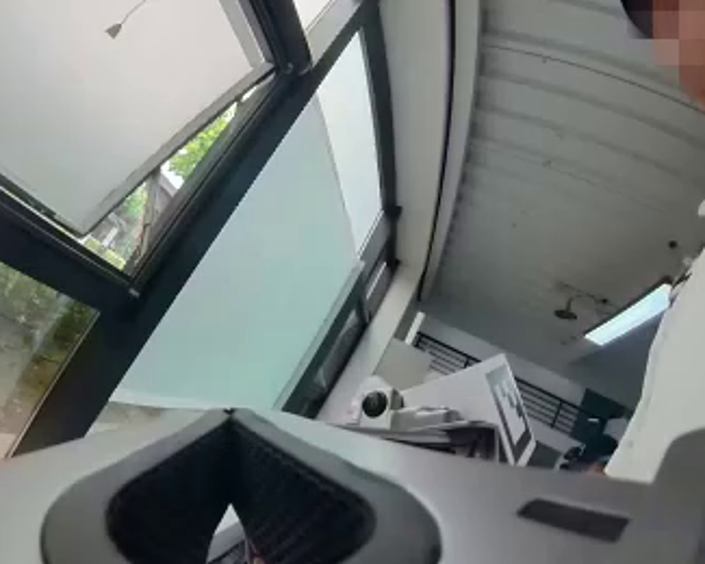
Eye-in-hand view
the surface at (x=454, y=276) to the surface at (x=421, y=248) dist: 0.89m.
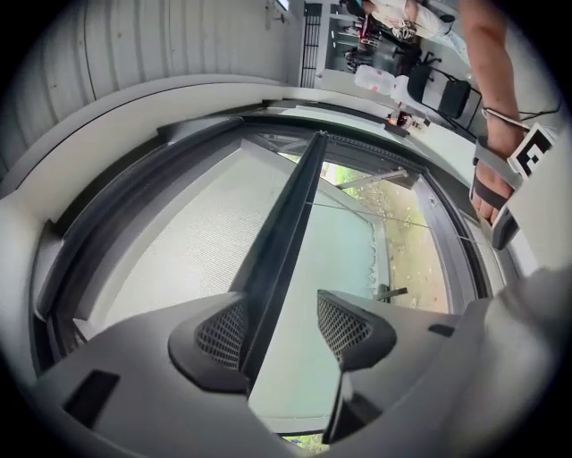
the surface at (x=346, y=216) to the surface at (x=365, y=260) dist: 0.20m.
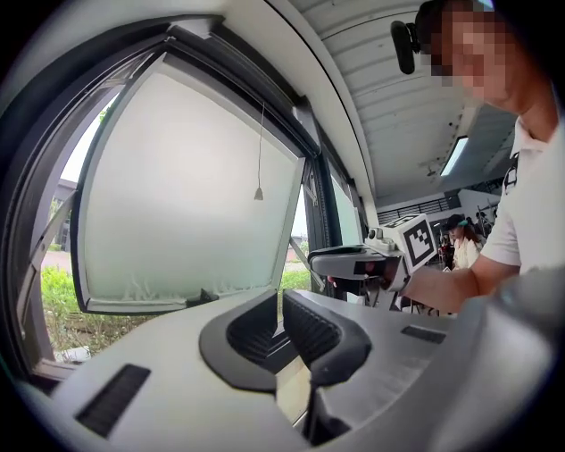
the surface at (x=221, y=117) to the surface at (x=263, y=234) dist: 0.51m.
